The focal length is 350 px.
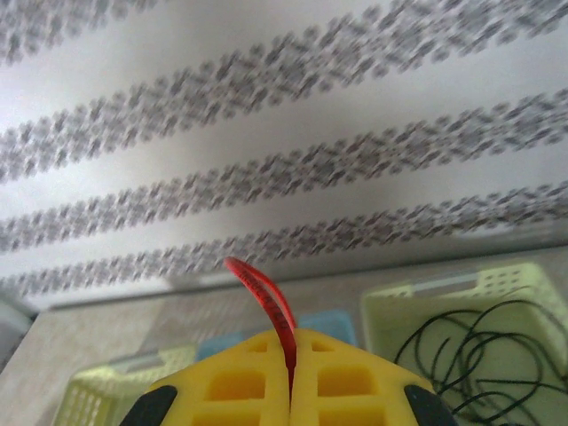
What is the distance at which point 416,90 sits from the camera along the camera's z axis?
378mm

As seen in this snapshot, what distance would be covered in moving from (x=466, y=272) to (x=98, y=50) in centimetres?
49.2

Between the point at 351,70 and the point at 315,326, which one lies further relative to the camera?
the point at 315,326

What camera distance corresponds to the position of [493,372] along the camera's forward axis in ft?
1.328

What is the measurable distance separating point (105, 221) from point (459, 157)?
0.537 m

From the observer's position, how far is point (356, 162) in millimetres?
451

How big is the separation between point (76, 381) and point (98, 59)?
17.26 inches

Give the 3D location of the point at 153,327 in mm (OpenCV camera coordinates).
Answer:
(-239, 201, 633)

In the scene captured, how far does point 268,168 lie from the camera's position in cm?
46.9

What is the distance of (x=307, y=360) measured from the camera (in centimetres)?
7.3

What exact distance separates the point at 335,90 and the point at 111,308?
2.004ft

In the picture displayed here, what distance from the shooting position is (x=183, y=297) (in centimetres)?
66.1

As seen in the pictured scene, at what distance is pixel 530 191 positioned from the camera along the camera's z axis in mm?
453

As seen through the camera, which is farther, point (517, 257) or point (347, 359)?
point (517, 257)

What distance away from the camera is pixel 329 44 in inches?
13.91

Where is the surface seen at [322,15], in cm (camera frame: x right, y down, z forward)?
(3.7, -19.5, 33.5)

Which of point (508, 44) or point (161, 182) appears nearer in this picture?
point (508, 44)

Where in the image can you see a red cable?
[266,294]
